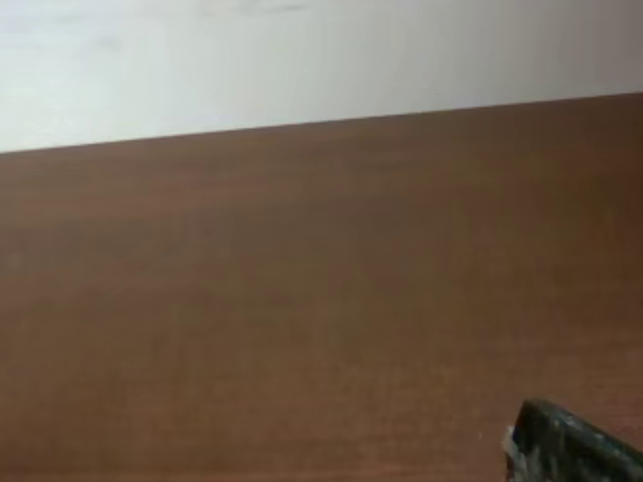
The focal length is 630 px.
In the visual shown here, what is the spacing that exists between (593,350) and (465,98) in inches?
13.22

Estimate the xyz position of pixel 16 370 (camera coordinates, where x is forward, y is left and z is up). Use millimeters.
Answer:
(338, 173, -75)

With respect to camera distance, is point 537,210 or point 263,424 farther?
point 537,210

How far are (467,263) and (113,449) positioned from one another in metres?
0.248

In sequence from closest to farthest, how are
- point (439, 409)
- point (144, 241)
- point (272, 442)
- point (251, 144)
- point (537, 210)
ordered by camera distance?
1. point (272, 442)
2. point (439, 409)
3. point (144, 241)
4. point (537, 210)
5. point (251, 144)

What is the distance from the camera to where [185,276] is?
0.414 m

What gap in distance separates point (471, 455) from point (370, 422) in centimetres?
4.6

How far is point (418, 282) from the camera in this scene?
1.355 feet

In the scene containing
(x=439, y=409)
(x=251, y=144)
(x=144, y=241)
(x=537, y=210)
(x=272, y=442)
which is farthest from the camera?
(x=251, y=144)

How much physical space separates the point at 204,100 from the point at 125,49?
0.291 feet

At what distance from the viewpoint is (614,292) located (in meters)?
0.406

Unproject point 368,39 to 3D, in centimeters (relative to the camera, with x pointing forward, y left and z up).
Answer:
(59.1, -4.1, 18.5)

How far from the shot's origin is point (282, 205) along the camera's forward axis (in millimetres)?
494

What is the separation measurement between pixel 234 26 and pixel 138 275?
266 mm

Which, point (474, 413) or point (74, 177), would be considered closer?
point (474, 413)

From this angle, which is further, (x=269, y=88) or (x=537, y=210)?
(x=269, y=88)

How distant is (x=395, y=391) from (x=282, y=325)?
7.7 cm

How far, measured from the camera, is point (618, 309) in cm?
39.2

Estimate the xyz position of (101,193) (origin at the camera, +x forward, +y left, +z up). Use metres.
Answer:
(0.511, 0.186, 0.040)

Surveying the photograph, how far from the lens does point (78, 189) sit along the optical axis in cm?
51.9

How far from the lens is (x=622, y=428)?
32.1cm

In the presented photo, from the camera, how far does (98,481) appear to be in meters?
0.281

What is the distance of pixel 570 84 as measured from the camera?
0.649m
